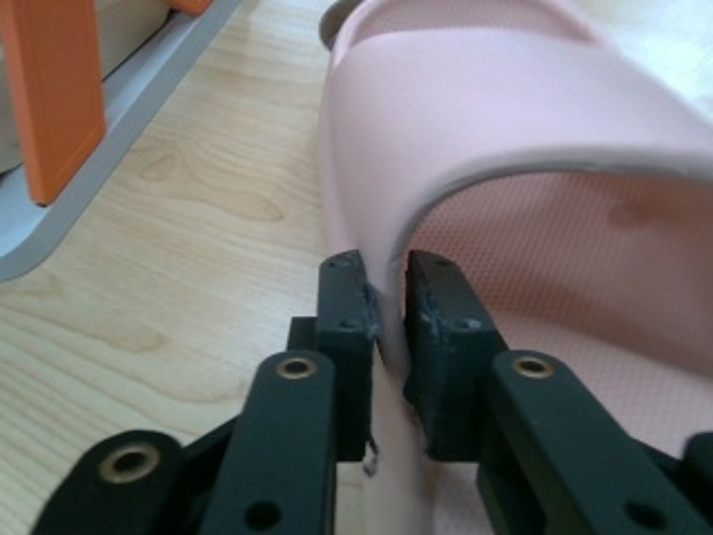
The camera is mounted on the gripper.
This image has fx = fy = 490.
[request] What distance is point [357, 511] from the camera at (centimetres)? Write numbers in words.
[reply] twelve centimetres
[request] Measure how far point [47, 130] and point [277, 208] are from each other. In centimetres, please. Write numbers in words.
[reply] eight centimetres
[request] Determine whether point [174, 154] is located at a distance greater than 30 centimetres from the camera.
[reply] nope
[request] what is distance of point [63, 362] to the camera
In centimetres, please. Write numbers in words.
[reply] sixteen centimetres
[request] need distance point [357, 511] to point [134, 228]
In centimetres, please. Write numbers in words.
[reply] thirteen centimetres
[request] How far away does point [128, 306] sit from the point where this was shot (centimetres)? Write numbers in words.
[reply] sixteen centimetres
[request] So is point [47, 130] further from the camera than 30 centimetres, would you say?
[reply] nope
